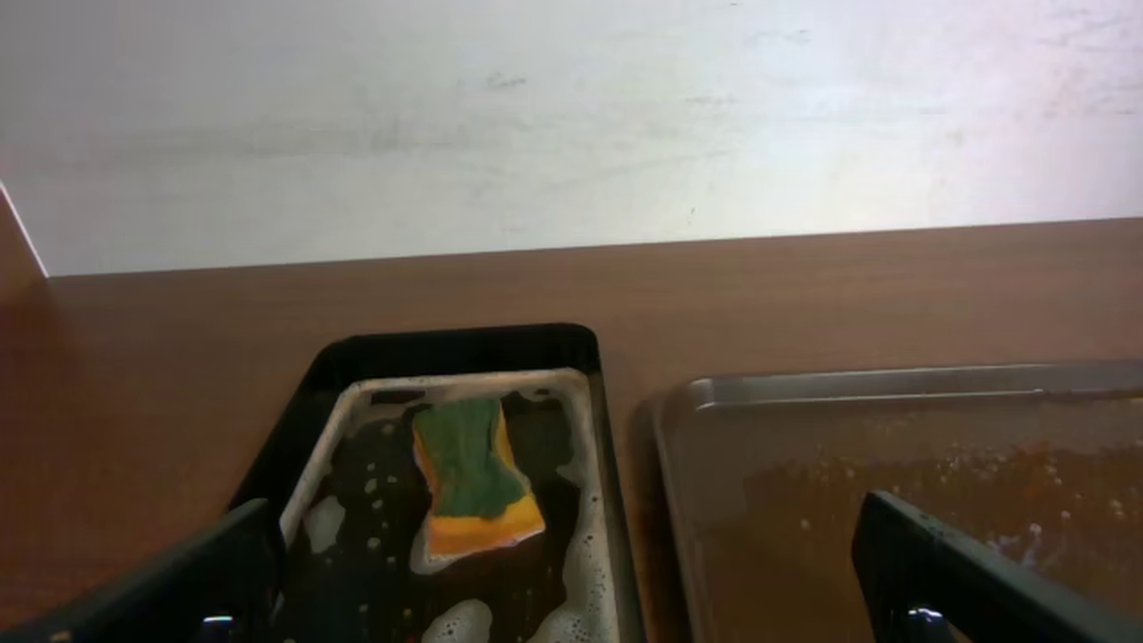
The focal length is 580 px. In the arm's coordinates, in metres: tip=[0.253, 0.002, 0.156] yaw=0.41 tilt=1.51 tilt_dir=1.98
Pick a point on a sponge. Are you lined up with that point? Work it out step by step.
Sponge: at (486, 517)
Where the gripper would land if lowered vertically: below the picture
Error right in the picture ≈ -0.051 m
Error up in the picture ≈ 0.144 m
Picture right, in the arm's axes = (cos(yaw), sin(yaw)) = (cos(0.41), sin(0.41)) = (0.917, 0.399)
Picture up, in the arm's axes = (-sin(yaw), cos(yaw)) = (-0.399, 0.917)
Move = error right × picture right + error up × picture up = -0.051 × (0.917, 0.399) + 0.144 × (-0.399, 0.917) = (-0.104, 0.112) m
Target = tip + move = (0.253, 0.002) + (-0.104, 0.112) = (0.149, 0.114) m
Length of the move = √((-0.104)² + 0.112²) = 0.153 m
Lined up (within 0.02 m)? 0.153 ≥ 0.02, so no
